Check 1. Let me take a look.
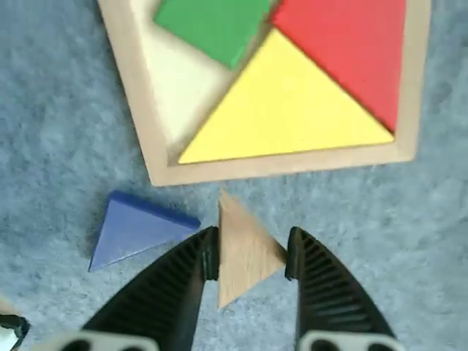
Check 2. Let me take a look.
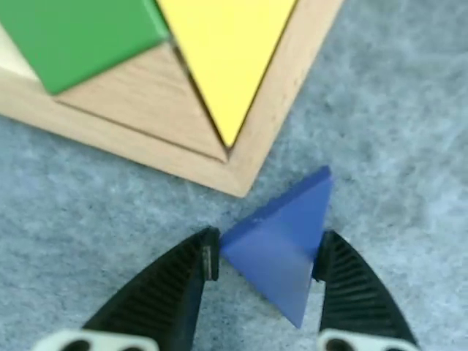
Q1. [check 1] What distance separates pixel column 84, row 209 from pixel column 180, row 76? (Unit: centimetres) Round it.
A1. Straight line: 9 cm.

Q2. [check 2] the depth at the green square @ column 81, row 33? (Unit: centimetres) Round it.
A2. The camera is 8 cm from the green square @ column 81, row 33.

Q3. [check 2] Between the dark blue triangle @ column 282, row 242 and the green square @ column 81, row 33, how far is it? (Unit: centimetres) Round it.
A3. Around 8 cm.

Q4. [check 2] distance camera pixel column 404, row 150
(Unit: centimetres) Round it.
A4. Somewhere near 10 cm.

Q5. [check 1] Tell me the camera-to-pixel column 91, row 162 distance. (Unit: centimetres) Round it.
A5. Looks like 16 cm.

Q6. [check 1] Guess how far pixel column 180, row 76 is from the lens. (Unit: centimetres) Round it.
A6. The depth is 14 cm.

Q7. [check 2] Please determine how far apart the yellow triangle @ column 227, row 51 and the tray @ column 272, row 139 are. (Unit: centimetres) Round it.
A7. The distance is about 3 cm.

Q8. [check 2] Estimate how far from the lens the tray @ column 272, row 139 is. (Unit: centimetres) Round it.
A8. Roughly 9 cm from the viewpoint.

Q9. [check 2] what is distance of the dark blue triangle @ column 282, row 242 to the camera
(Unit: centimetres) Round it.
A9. 11 cm.

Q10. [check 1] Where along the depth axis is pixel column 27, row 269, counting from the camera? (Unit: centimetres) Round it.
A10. It's about 19 cm away.

